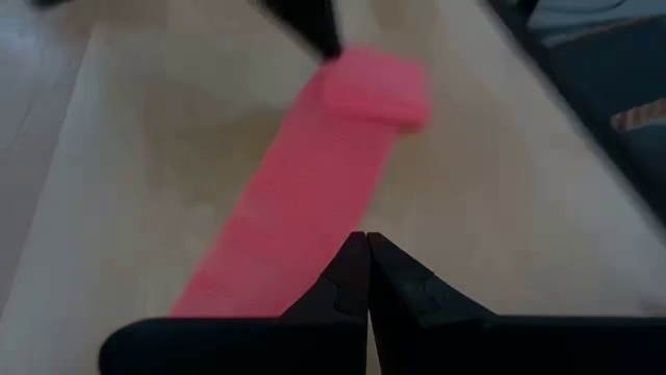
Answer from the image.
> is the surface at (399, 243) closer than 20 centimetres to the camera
yep
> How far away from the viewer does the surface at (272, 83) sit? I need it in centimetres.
I'd estimate 17.4 centimetres.
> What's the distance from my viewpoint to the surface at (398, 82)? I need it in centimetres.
Close to 16.9 centimetres.
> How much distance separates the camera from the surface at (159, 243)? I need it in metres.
Depth: 0.128 metres.
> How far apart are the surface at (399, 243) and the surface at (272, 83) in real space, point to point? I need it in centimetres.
Roughly 10.4 centimetres.
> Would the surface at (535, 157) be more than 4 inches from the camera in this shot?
yep
